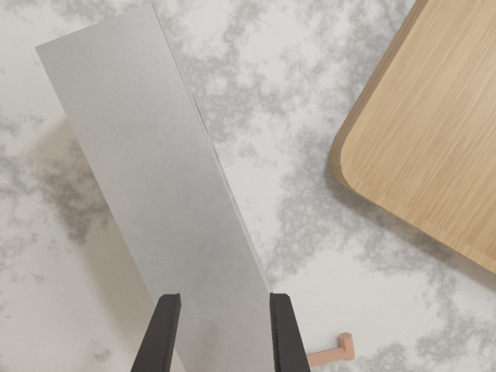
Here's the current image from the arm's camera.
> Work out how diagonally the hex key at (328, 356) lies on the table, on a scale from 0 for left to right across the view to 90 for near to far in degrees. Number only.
12
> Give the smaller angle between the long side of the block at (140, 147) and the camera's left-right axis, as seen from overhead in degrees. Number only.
69
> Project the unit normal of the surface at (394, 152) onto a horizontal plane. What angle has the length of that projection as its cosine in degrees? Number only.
90
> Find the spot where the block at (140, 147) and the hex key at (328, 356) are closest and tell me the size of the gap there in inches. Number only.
2.0
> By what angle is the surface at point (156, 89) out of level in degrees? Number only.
0
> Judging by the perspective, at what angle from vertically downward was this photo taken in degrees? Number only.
10
